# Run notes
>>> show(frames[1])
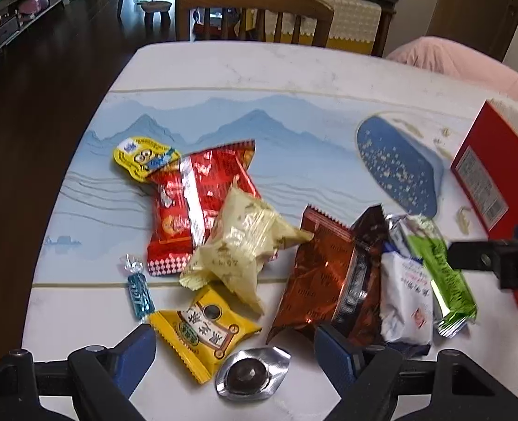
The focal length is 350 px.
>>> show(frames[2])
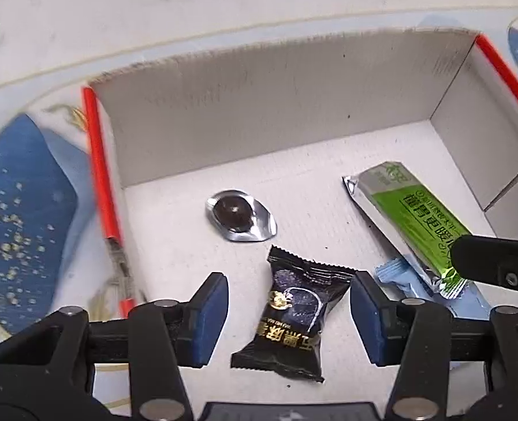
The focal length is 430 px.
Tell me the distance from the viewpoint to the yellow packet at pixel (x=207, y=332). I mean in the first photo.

Roughly 20.2 cm

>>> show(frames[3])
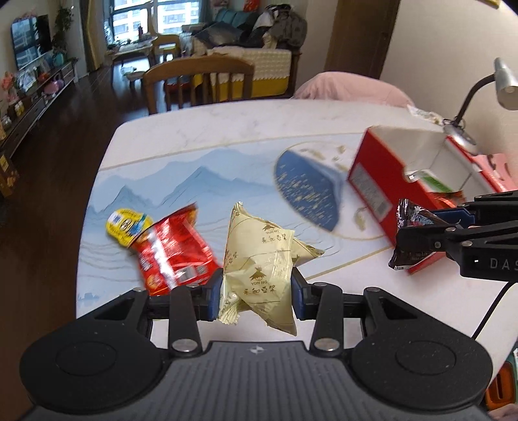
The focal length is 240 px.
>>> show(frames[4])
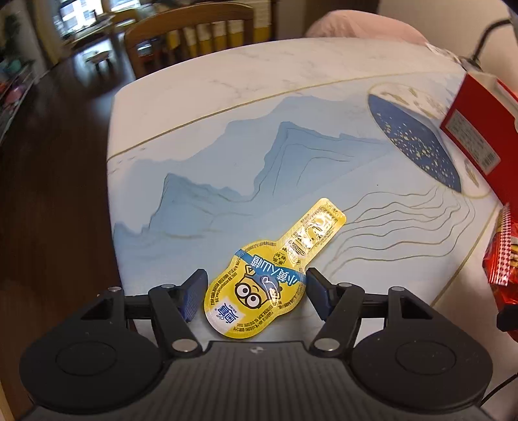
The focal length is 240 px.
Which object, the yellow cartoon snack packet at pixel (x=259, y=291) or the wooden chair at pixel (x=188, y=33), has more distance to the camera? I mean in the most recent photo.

The wooden chair

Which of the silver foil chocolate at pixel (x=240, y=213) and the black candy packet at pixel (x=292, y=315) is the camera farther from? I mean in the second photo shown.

The silver foil chocolate

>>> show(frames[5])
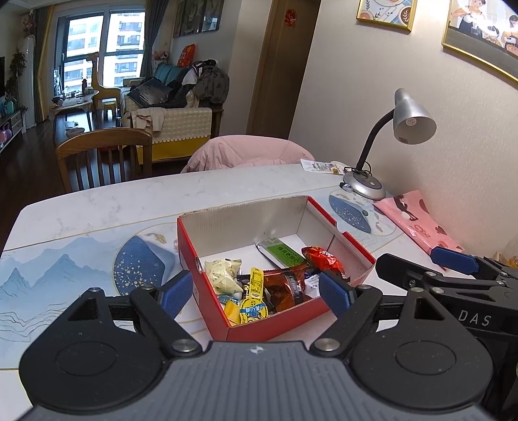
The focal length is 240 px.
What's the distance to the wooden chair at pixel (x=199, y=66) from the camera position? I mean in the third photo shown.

Roughly 80.4 cm

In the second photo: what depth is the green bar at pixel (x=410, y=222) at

Roughly 27.7 cm

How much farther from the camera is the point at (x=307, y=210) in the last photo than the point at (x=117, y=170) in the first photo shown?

20.2 cm

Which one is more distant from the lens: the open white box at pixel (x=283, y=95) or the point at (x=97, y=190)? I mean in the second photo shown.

The open white box at pixel (x=283, y=95)

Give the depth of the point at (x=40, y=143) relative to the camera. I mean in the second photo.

Roughly 31.8 cm

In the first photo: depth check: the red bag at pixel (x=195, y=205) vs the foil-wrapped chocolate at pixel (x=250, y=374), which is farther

The red bag

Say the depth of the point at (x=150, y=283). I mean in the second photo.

Roughly 27.6 cm

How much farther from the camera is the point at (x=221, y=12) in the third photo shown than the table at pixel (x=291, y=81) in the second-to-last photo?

270.2 cm

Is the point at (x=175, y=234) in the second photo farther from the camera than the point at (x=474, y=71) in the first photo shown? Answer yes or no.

No

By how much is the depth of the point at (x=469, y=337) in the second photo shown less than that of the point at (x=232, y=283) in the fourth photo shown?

5.8 cm

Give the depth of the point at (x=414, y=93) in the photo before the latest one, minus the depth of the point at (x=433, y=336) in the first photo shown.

8.6 cm

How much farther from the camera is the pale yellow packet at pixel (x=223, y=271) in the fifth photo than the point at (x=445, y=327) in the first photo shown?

15.5 cm

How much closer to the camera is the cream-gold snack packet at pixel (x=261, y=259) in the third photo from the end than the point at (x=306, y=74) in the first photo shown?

38.1 cm

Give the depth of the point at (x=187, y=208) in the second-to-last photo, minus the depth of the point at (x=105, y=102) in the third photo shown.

-200.1 cm

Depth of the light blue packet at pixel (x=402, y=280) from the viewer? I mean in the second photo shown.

Roughly 27.3 cm

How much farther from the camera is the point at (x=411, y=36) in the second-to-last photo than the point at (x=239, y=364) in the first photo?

37.3 cm

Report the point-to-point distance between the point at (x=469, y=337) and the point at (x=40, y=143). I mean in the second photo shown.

Roughly 33.2 cm

